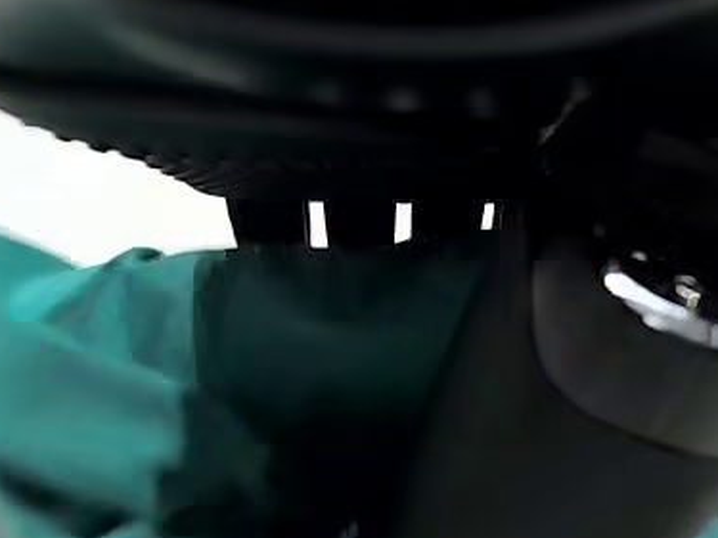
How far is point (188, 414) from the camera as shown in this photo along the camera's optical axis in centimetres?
11.6

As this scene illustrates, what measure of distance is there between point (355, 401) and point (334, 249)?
0.024m

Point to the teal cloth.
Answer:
(16, 404)

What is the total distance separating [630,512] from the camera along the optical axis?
0.057m

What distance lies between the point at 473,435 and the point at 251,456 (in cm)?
5.6

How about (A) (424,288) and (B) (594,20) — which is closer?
(B) (594,20)

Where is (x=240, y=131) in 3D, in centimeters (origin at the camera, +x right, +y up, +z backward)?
(-1.3, 1.5, -6.6)

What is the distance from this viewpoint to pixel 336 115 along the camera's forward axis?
62 millimetres

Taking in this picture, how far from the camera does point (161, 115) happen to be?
0.066 meters

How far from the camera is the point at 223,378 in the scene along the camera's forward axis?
107mm

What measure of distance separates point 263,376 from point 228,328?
1.1 cm

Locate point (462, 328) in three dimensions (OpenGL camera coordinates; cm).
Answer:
(1.3, -0.7, -7.0)

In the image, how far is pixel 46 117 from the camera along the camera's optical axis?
0.068 meters

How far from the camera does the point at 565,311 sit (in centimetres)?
5.5

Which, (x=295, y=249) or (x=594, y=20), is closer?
(x=594, y=20)

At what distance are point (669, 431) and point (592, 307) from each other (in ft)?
0.046

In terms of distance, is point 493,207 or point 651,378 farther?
point 493,207

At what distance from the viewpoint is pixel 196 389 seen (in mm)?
116
